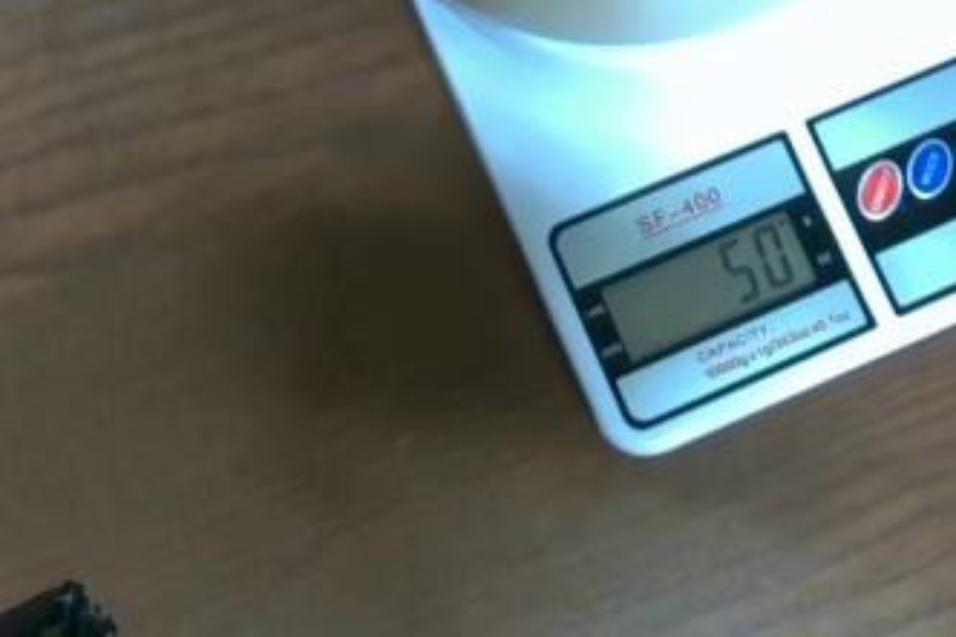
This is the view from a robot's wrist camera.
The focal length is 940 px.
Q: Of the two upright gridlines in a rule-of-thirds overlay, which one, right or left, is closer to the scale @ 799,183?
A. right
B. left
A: A
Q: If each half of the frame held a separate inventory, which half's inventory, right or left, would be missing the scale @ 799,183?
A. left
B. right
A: A
